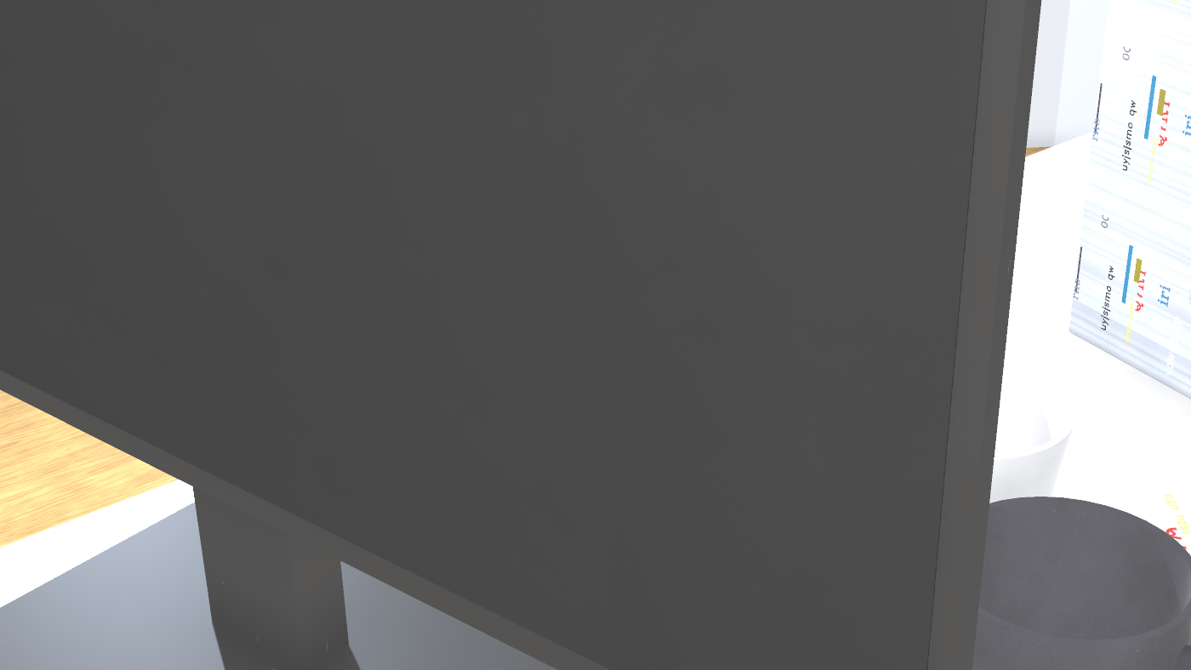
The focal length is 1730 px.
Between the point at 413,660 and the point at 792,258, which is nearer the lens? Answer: the point at 792,258
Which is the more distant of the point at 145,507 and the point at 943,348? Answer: the point at 145,507
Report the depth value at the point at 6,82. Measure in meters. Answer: ~0.642m
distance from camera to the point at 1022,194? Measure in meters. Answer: ~1.137m
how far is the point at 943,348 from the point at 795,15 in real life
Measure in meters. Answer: ~0.087m
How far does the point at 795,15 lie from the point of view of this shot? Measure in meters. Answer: ~0.409m
